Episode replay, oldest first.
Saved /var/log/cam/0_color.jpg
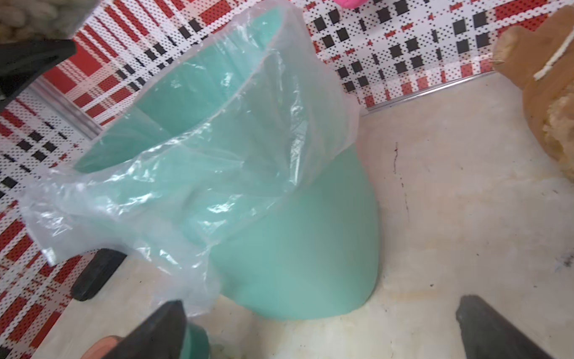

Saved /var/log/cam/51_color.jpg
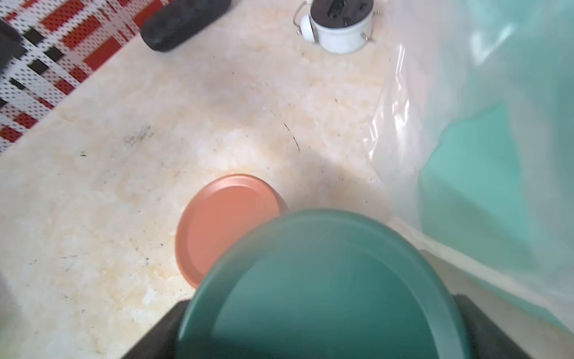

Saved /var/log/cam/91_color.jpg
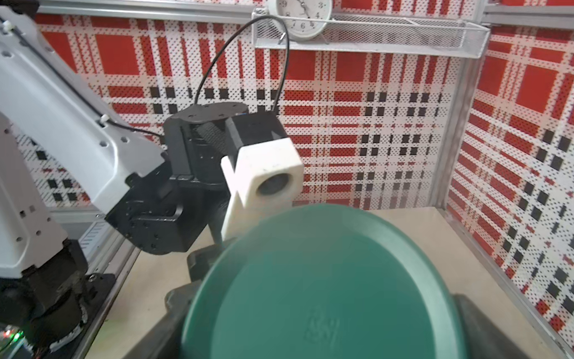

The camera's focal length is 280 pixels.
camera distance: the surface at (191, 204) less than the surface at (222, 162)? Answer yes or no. no
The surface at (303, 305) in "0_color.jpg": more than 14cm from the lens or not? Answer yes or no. yes
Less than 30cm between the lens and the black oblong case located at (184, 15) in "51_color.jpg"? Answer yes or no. no
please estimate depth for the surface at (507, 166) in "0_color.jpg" 31.2cm
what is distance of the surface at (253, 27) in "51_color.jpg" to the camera 47.1cm
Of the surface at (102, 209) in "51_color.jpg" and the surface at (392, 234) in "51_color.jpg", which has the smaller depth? the surface at (392, 234) in "51_color.jpg"
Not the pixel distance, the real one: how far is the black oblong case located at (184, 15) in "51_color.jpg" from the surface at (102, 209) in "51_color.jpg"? 30.8cm
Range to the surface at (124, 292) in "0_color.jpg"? 61.7cm
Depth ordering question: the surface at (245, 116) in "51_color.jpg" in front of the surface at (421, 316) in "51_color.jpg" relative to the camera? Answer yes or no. no
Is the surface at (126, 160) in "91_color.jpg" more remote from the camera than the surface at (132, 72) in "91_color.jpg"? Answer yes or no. no
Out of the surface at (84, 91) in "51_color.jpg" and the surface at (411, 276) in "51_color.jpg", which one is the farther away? the surface at (84, 91) in "51_color.jpg"
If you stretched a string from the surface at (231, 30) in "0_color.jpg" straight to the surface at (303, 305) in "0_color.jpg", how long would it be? 29.0cm
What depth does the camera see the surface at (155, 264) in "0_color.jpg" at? 23.2cm
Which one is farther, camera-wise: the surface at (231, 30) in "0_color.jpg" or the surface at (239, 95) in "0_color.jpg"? the surface at (231, 30) in "0_color.jpg"
